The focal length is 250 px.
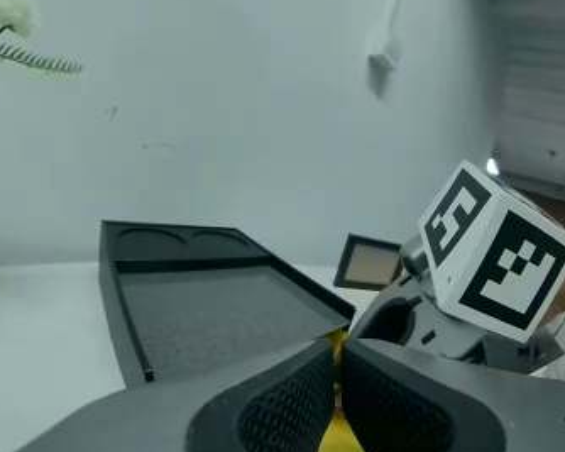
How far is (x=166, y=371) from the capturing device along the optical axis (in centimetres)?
14.7

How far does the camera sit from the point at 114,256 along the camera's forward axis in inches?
9.14

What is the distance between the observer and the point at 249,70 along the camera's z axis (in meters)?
0.413

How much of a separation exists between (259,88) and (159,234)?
0.305 meters

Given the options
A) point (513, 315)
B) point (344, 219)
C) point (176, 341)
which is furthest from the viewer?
point (344, 219)

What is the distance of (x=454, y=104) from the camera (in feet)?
3.191

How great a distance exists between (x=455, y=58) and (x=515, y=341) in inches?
51.21

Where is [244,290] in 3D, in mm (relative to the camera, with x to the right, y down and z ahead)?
(-41, 69, 274)

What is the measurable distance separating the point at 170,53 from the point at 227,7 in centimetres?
12.6

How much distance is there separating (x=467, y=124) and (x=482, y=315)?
158.2 centimetres

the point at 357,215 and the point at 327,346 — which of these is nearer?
the point at 327,346

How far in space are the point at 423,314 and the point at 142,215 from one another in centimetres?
40.1

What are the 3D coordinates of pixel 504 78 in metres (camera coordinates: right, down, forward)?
(1.959, -1.351, 1.569)

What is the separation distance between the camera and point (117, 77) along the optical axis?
30.4cm

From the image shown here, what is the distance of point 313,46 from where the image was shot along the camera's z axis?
0.465 metres

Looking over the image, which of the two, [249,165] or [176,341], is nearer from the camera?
[176,341]

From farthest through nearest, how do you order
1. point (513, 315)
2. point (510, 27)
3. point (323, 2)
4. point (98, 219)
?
point (510, 27) > point (323, 2) > point (98, 219) > point (513, 315)

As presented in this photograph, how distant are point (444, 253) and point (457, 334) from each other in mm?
48

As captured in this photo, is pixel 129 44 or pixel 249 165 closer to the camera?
pixel 129 44

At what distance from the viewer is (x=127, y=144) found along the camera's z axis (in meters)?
0.344

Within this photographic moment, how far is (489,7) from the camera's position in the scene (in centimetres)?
97.8

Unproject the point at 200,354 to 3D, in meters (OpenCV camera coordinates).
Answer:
(-0.059, 0.088, 0.169)

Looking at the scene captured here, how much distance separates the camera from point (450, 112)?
3.187 feet
